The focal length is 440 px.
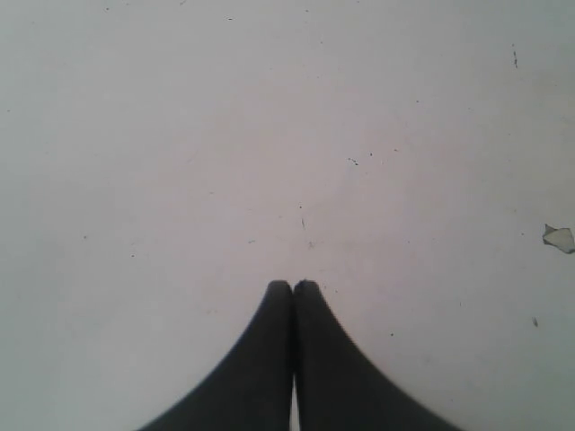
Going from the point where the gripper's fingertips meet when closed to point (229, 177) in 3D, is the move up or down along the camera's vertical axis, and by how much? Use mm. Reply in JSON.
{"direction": "up", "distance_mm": 44}

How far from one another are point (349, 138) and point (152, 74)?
173mm

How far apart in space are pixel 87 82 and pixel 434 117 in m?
0.284

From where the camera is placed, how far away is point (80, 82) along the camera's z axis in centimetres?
35.6

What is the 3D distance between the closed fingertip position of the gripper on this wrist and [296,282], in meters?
0.143

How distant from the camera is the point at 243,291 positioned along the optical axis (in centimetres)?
25.3

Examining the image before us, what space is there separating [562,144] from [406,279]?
0.668 feet

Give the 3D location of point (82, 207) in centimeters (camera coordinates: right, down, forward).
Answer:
(-12.8, 0.8, 27.9)

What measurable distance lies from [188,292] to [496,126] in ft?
0.933

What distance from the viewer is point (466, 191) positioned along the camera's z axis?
1.051 feet

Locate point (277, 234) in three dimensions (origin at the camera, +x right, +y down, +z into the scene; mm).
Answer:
(-6, 25, 280)

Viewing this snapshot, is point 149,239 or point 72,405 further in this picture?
point 149,239

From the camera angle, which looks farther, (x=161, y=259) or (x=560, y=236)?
(x=560, y=236)

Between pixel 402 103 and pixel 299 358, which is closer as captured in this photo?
pixel 299 358

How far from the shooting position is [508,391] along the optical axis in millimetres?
233

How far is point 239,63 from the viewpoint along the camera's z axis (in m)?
0.393

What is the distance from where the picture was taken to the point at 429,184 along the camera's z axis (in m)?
0.321

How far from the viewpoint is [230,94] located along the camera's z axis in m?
0.363

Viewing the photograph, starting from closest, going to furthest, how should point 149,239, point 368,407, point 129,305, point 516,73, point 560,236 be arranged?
point 368,407 → point 129,305 → point 149,239 → point 560,236 → point 516,73

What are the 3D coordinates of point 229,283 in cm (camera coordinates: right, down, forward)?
(-3.3, 5.1, 25.5)

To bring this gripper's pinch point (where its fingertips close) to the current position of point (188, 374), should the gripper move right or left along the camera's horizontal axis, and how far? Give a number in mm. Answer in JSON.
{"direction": "left", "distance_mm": 50}

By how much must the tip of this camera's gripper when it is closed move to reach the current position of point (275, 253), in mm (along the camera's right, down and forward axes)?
(-8, 4, 151)

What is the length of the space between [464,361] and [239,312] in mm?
124

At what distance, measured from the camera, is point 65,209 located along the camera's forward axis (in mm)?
277

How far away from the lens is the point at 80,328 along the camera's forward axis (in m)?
0.231

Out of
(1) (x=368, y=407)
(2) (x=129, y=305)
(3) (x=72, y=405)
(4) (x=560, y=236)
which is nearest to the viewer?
(1) (x=368, y=407)

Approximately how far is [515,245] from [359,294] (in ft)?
0.380
